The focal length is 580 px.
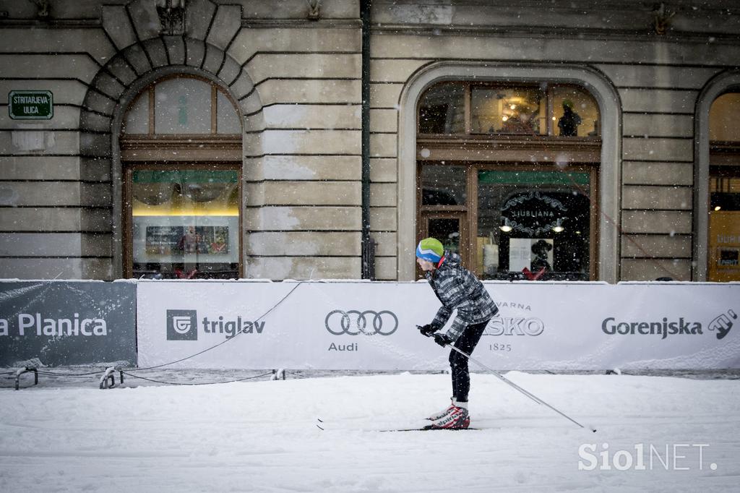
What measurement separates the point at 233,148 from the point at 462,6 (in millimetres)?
5798

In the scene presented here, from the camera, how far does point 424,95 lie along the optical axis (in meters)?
12.8

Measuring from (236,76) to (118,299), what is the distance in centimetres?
577

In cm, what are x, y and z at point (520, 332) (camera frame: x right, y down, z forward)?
(227, 129, 867)

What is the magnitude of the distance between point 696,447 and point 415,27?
9704mm

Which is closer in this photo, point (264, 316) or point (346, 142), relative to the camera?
point (264, 316)

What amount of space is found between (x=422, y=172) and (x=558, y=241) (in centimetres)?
349

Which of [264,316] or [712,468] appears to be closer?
[712,468]

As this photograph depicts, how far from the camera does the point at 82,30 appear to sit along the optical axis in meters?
12.0

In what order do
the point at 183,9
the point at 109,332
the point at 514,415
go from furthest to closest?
the point at 183,9 > the point at 109,332 > the point at 514,415

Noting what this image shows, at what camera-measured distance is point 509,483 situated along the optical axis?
14.6 feet

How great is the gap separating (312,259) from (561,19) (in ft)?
24.4

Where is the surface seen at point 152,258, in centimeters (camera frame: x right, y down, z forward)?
(-488, 27, 1291)

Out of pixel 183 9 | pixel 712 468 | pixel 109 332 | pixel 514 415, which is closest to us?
pixel 712 468

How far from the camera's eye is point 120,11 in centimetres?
1201

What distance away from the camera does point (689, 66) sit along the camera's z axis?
41.4ft

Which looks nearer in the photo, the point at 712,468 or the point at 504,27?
the point at 712,468

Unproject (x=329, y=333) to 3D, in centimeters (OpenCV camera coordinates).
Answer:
(-60, 131, 867)

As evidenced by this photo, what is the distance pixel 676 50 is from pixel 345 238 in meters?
8.29

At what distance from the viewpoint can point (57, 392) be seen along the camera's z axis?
7289 millimetres

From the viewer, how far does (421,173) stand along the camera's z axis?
12875 mm

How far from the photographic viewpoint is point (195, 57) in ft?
40.2

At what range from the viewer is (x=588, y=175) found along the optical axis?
13109 millimetres
